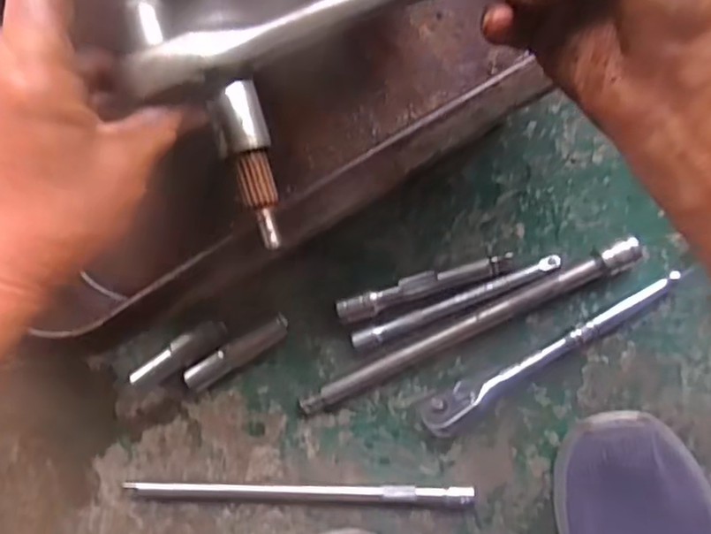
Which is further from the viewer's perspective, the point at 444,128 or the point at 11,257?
the point at 444,128

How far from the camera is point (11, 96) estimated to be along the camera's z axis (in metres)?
0.220

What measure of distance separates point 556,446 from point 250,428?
0.219 metres

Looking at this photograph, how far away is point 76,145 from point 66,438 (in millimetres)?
306

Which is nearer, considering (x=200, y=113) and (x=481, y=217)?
(x=200, y=113)

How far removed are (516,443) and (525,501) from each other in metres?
0.045

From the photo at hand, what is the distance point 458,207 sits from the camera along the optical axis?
439 mm

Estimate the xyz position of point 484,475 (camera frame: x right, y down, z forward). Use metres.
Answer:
(0.092, 0.148, 0.453)

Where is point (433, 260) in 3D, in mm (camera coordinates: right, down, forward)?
(55, -5, 447)

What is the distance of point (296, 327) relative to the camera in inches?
17.91

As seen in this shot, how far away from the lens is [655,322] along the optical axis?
1.437 ft

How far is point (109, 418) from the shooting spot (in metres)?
0.464

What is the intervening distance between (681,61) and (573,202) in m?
0.222

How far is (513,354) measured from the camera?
0.448m

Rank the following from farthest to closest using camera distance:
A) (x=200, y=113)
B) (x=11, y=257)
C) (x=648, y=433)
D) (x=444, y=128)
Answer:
1. (x=648, y=433)
2. (x=444, y=128)
3. (x=200, y=113)
4. (x=11, y=257)

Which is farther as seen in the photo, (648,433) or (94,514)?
(94,514)

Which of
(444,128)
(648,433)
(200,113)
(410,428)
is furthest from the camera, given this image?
(410,428)

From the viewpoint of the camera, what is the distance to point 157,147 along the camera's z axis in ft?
0.884

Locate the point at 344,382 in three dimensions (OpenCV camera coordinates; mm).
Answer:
(-8, 80, 442)

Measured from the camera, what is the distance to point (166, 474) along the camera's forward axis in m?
0.470

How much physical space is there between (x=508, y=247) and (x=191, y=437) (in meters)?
0.266

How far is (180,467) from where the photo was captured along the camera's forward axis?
0.471 meters

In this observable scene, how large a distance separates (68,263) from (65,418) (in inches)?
10.56
